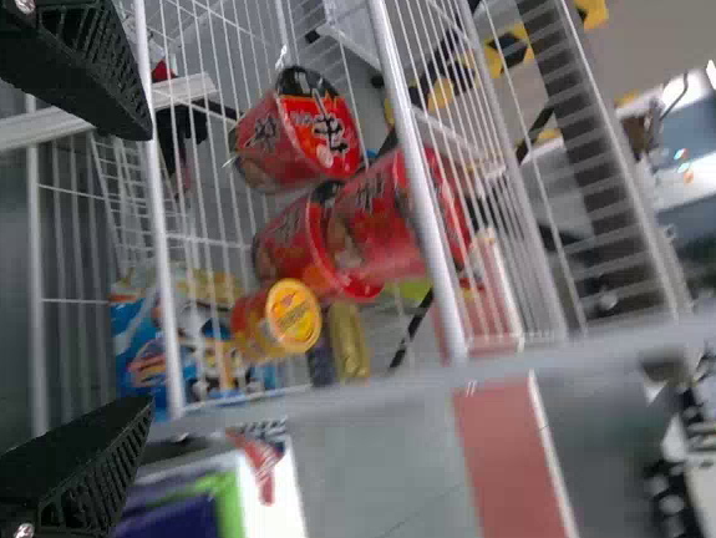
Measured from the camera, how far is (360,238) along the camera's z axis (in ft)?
1.497

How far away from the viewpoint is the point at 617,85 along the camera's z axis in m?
1.896

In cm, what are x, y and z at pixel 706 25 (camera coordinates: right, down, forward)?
(116.1, -81.4, 163.4)

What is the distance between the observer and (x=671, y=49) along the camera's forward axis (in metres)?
1.726

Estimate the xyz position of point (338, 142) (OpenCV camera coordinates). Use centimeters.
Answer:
(-2.3, -14.6, 56.6)

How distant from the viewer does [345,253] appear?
0.475m

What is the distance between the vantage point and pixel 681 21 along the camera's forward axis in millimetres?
1590

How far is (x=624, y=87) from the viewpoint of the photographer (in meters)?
1.916

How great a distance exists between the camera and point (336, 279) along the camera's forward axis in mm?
486

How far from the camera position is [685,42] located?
1.706 metres

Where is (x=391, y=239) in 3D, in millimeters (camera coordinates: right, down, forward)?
(29, -26, 434)

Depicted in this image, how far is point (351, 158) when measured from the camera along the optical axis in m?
0.576
